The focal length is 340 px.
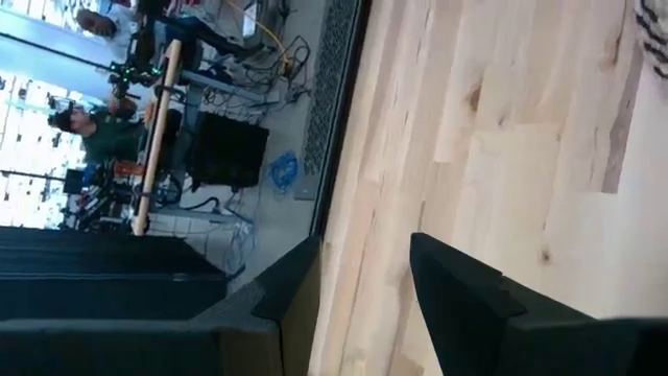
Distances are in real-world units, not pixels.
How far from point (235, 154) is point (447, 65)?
2.39m

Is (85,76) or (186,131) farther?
(85,76)

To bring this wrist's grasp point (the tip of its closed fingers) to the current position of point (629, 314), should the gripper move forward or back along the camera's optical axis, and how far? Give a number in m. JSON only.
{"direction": "forward", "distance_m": 0.123}

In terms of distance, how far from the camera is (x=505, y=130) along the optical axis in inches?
12.89

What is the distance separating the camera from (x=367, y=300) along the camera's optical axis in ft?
1.44

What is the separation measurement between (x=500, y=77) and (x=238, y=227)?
2754 millimetres

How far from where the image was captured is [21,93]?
3.12 metres

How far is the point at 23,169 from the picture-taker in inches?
125.21

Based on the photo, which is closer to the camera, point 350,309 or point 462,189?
point 462,189

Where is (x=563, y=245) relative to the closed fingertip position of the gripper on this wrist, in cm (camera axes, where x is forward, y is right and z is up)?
(16.2, 17.3, -2.5)

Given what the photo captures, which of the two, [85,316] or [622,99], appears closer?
[622,99]

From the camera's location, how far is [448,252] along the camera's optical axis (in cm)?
8.9

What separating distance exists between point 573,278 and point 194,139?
2517mm

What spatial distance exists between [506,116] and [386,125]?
170 mm

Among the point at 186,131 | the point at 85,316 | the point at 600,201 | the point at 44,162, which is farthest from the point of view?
the point at 44,162

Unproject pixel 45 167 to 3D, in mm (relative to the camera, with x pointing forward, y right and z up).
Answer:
(3268, -2851, 232)

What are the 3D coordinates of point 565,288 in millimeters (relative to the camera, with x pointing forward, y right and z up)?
(265, 181, -77)

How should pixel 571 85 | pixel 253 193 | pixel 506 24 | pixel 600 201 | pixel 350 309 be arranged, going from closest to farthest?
pixel 600 201 → pixel 571 85 → pixel 506 24 → pixel 350 309 → pixel 253 193

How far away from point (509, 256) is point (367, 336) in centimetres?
21.2

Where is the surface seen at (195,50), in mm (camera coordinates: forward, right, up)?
(2975, -1252, 1246)

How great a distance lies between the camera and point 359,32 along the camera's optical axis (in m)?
0.55

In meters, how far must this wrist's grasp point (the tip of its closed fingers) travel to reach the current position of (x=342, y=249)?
0.40

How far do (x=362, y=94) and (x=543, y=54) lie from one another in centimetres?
26.1

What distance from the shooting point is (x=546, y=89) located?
0.991 ft

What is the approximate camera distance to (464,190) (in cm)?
35.3

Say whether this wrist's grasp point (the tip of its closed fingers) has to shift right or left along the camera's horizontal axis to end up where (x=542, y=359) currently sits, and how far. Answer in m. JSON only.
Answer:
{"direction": "right", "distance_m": 0.020}

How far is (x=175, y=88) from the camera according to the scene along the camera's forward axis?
219.7 centimetres
